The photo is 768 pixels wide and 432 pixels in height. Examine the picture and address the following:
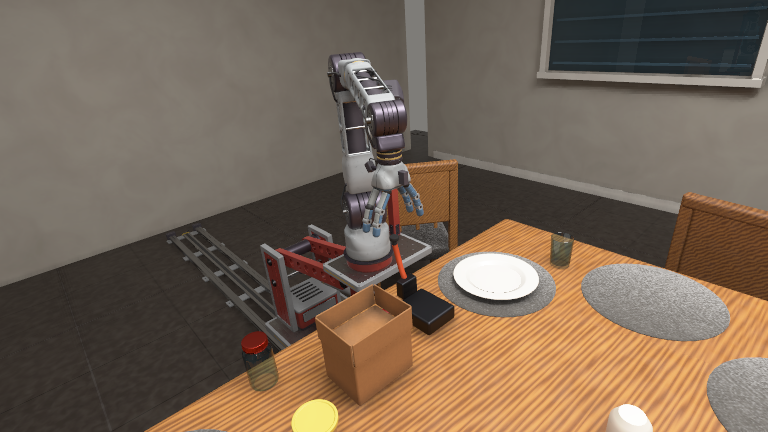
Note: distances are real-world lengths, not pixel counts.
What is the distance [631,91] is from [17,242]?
4.755m

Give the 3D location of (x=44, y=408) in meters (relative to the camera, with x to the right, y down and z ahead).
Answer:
(-1.607, 0.911, 1.954)

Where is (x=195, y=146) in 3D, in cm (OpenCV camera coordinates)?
(-166.1, -61.2, 363.8)

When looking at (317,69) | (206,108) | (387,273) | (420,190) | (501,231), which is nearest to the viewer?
(387,273)

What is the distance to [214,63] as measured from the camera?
3557 mm

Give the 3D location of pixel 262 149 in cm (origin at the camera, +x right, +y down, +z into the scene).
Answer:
(-119.7, -65.5, 406.8)

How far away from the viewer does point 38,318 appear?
2613 mm

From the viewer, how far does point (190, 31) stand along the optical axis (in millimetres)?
3368

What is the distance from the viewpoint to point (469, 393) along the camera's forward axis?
926mm

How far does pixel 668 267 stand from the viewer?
1.531 m

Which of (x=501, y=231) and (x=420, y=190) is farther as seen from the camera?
(x=420, y=190)

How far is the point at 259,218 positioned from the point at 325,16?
6.968 ft

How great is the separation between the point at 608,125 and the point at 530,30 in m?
1.085

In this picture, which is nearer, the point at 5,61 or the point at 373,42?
the point at 5,61

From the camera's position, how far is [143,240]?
3531 millimetres

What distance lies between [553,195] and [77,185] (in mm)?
3933

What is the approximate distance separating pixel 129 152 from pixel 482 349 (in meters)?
3.333

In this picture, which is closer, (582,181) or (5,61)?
(5,61)

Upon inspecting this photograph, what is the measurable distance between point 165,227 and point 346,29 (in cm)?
265.9

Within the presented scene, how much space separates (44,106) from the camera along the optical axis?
2.889 metres

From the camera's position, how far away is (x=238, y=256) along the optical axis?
3.158 meters

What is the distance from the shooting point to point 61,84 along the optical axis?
2.918 metres

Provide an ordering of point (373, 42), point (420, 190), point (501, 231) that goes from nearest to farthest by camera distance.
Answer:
point (501, 231)
point (420, 190)
point (373, 42)
